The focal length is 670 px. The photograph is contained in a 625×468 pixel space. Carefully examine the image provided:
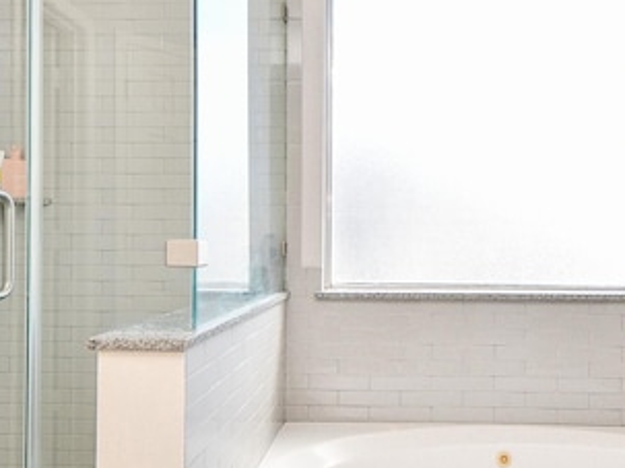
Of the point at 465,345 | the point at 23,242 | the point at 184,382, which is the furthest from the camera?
the point at 465,345

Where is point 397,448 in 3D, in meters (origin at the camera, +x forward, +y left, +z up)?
(2.17, -0.28, -0.71)

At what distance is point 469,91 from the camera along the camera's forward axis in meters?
2.52

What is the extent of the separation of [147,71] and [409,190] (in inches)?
42.1

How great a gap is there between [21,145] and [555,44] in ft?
6.11

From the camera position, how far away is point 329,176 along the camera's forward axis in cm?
258

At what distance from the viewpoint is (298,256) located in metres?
2.50

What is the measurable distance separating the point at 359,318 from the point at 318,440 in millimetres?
473

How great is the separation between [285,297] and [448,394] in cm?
69

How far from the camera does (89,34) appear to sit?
2020mm

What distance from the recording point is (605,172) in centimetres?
244

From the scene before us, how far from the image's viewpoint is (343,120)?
8.50 ft

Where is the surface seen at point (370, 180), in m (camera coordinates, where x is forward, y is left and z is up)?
(2.57, -0.23, 0.20)

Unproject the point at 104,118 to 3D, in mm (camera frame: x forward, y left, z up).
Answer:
(2013, 580, 323)

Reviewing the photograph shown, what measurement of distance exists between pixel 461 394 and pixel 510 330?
0.30 meters

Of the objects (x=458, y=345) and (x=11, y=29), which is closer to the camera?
(x=11, y=29)

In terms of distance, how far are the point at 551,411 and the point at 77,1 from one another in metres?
2.01

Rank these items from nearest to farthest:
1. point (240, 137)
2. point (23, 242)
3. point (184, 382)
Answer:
point (184, 382) < point (23, 242) < point (240, 137)

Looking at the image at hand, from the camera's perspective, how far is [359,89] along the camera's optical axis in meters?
2.58

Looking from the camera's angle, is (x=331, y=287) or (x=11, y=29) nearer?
(x=11, y=29)

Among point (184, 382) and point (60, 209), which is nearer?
point (184, 382)

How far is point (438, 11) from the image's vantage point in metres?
2.56

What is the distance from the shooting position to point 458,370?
2.39 m
